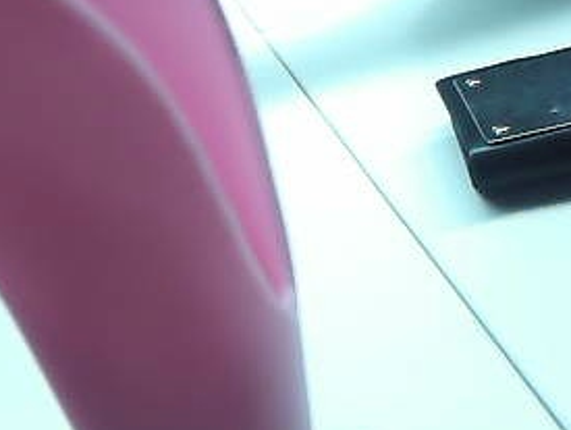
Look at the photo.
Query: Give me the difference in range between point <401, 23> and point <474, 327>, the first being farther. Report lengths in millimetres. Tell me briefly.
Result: The extra depth of point <401, 23> over point <474, 327> is 246 millimetres.
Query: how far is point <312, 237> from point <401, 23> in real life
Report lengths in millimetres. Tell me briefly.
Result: The distance from point <401, 23> to point <312, 237> is 228 millimetres.
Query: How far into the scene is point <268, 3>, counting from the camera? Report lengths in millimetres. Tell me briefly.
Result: Point <268, 3> has a depth from the camera of 661 millimetres.
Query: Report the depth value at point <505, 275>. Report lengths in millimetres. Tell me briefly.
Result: From the viewpoint of this photo, point <505, 275> is 348 millimetres away.
